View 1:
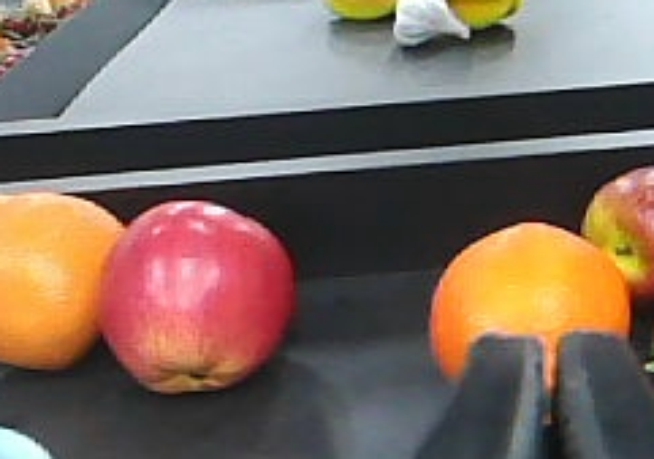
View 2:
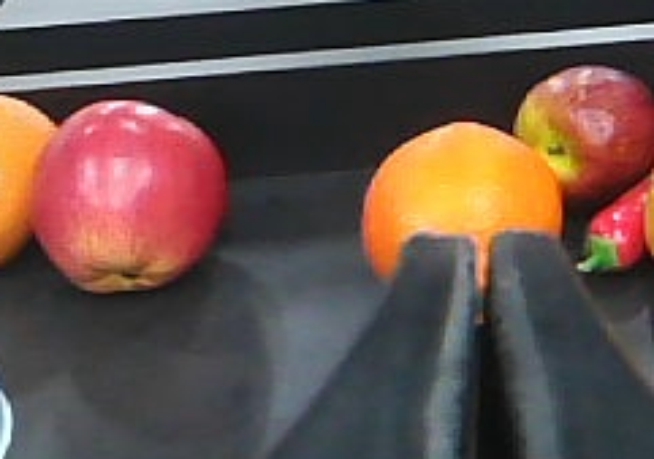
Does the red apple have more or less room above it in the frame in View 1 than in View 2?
More

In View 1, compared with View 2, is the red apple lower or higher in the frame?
Lower

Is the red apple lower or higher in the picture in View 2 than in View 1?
Higher

